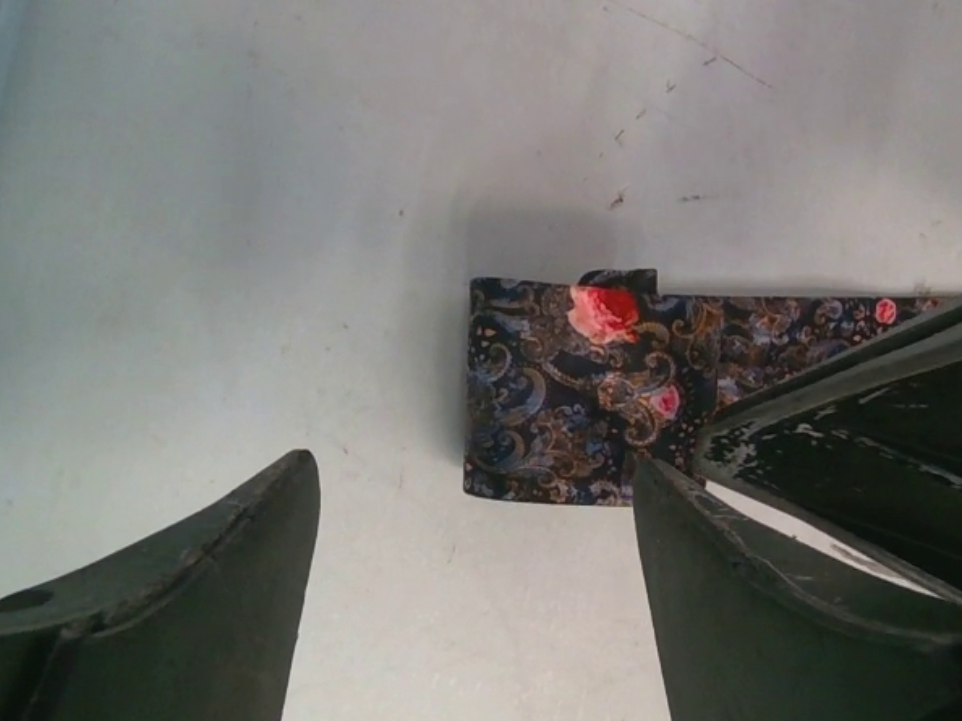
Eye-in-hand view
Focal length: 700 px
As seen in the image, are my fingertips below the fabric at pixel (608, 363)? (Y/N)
Y
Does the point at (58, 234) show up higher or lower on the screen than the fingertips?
higher
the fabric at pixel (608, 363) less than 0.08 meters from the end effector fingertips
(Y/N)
Y
